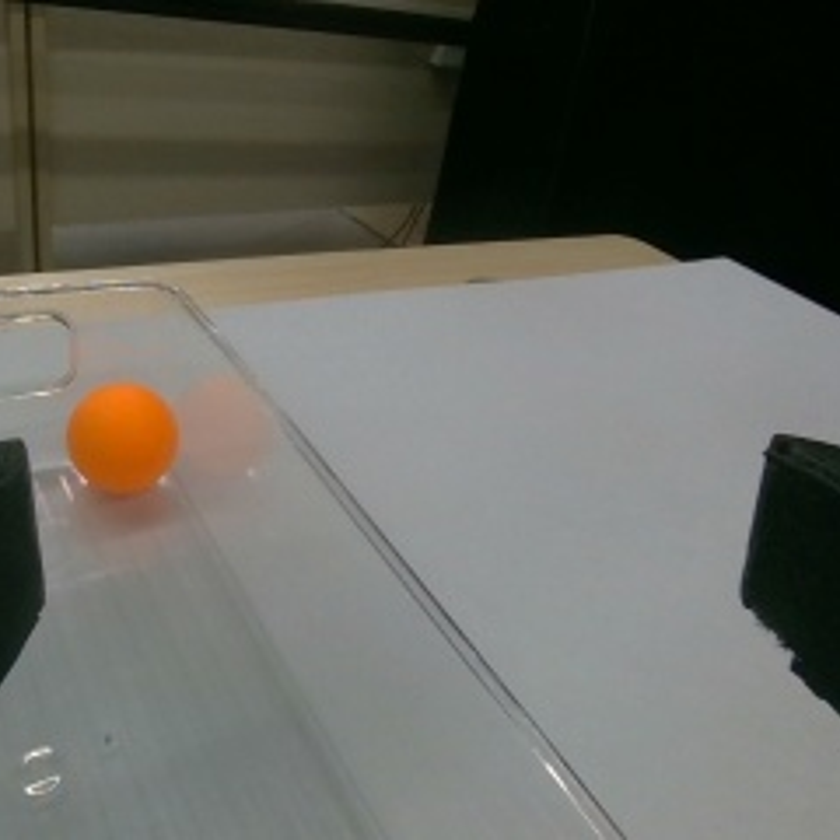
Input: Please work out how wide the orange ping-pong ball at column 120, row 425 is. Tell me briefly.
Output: Something like 0.038 m.
